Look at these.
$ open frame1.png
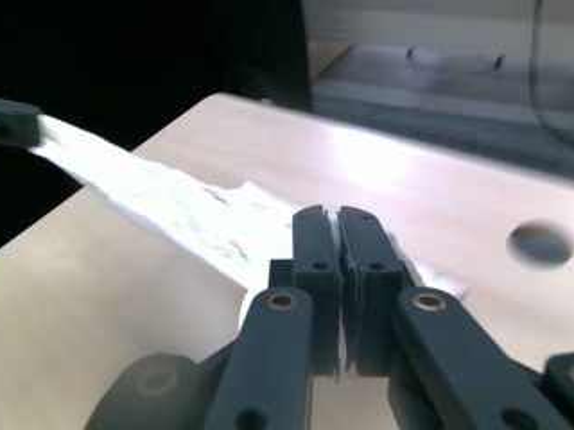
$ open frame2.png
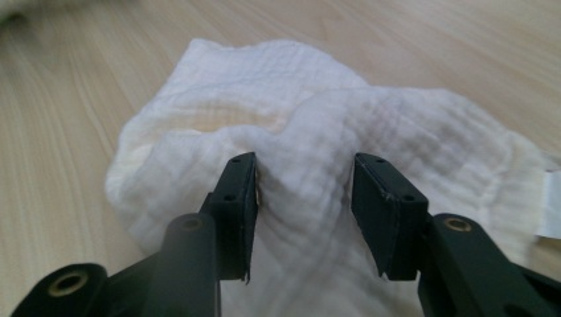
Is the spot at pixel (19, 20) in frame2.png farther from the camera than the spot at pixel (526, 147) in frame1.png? No.
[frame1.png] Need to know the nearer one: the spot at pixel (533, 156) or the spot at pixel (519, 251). spot at pixel (519, 251)
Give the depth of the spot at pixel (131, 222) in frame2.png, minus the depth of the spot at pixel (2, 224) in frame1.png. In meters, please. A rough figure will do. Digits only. -0.8
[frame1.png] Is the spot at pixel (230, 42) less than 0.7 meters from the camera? No.
